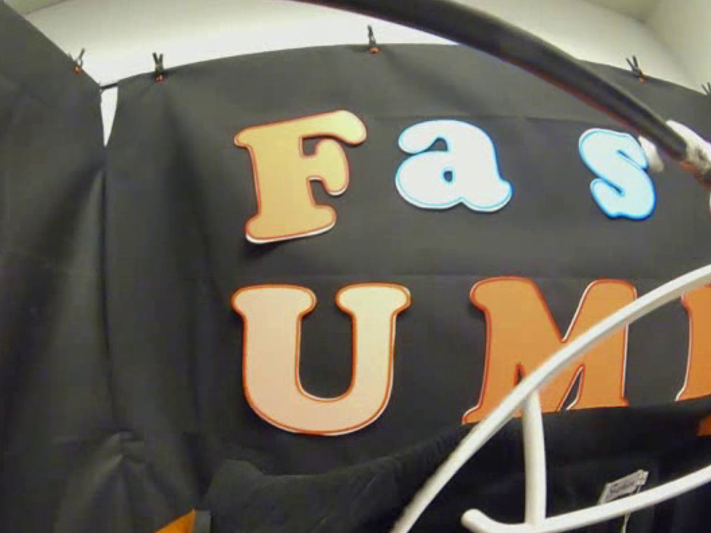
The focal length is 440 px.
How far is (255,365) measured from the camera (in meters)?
0.763

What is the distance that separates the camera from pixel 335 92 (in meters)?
0.994

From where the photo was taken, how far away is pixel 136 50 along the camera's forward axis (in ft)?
3.915

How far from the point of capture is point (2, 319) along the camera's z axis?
515mm

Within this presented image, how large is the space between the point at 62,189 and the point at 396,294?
0.739 metres

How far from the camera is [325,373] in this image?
2.470ft

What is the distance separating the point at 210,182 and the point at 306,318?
0.414 metres

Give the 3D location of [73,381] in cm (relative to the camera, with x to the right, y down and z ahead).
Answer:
(-52.9, 24.7, 66.2)

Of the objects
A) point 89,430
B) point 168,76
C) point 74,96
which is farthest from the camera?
point 168,76

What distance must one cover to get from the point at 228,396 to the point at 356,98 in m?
0.815

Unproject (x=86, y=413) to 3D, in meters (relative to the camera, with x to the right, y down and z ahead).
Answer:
(-0.507, 0.324, 0.666)

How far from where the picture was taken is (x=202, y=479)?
72.8 centimetres

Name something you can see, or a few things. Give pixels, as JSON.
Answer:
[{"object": "black knitted garment", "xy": [302, 506]}, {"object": "white plastic hanger", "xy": [622, 393]}]

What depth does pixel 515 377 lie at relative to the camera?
726 millimetres

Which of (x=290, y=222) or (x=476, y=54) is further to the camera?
(x=476, y=54)

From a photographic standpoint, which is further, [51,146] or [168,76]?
[168,76]

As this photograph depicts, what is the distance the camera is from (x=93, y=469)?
2.073ft

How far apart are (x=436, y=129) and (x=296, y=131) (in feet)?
1.037
